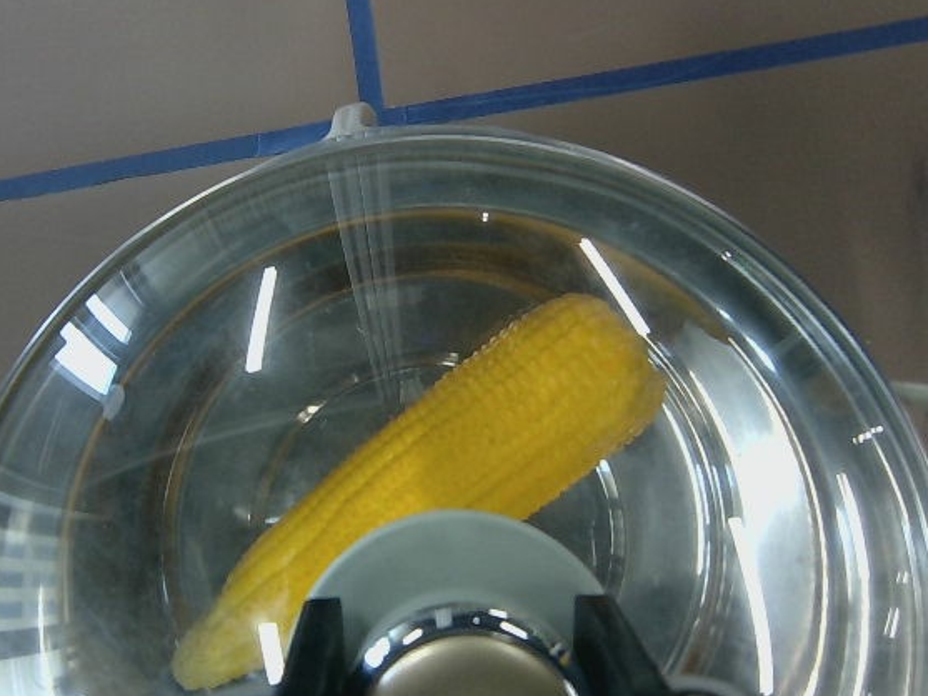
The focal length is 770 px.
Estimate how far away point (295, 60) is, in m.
0.324
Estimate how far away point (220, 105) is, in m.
0.324
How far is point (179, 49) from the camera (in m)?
0.325
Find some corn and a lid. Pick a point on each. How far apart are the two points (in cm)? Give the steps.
Corn: at (563, 387), depth ≈ 22.5 cm
Lid: at (89, 520), depth ≈ 21.2 cm
Difference across the image ≈ 13.8 cm
Depth difference = 22.5 - 21.2 = 1.3 cm
Distance = √(difference across the image² + depth difference²) = √(13.8² + 1.3²) = 13.9 cm
